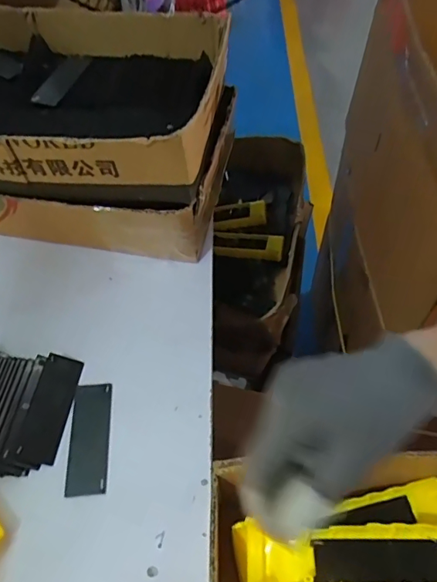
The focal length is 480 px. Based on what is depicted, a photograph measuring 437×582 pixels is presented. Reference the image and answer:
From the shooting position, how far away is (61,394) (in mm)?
403

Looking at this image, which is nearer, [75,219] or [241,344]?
[75,219]

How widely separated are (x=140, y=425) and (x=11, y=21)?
462 mm

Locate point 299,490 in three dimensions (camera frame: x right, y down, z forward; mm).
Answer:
(44, 109, 254)

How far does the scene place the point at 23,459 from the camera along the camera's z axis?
1.210 feet

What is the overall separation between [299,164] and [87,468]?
0.647 m

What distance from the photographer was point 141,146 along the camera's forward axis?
1.268ft

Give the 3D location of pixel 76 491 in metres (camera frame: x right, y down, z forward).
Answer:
(-0.109, 0.153, 0.362)

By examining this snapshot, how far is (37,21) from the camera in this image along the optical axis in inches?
21.45

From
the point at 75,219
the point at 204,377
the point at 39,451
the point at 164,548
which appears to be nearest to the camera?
the point at 164,548

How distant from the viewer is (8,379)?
15.73 inches

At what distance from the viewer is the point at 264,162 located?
87.0cm

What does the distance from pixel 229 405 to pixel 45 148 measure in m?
0.448

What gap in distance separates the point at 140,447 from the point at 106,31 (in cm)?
43.5

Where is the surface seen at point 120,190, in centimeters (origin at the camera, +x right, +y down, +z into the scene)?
(-8.6, -8.9, 42.9)

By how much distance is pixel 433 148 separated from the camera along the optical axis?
1.569 ft

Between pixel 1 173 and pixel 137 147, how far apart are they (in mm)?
131

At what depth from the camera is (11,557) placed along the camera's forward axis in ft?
1.112

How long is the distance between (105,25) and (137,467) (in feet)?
1.489

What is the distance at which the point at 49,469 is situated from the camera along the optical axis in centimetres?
37.2

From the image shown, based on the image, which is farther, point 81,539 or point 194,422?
point 194,422

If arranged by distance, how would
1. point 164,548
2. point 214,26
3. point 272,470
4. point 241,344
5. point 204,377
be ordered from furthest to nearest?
point 241,344, point 214,26, point 204,377, point 164,548, point 272,470

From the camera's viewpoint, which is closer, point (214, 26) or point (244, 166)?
point (214, 26)
